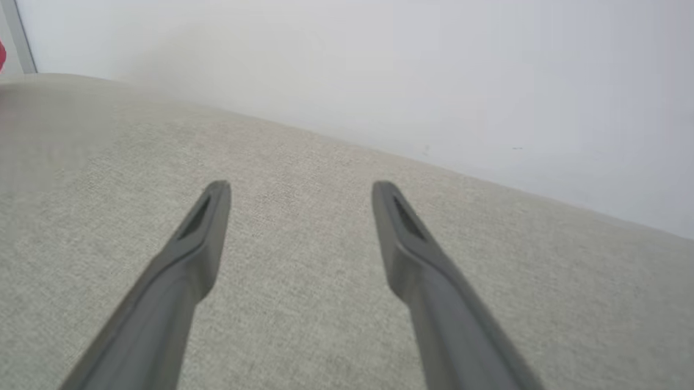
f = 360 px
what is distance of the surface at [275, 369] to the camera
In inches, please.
6.8
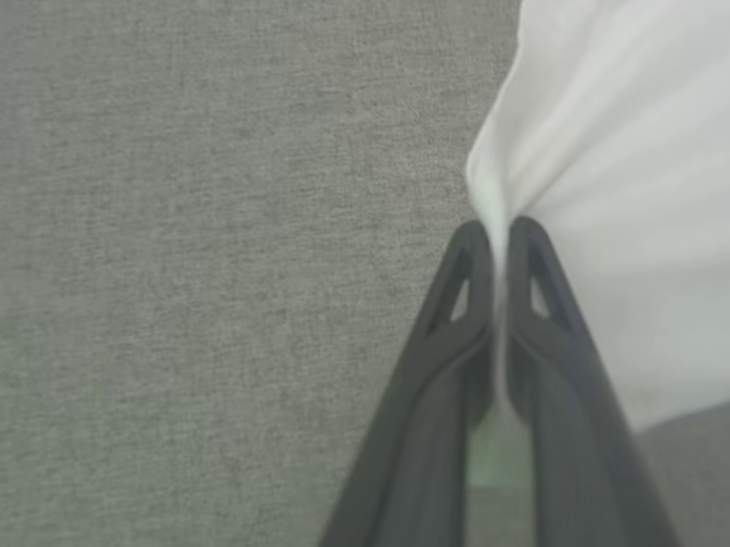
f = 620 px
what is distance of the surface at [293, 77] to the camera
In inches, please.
8.2
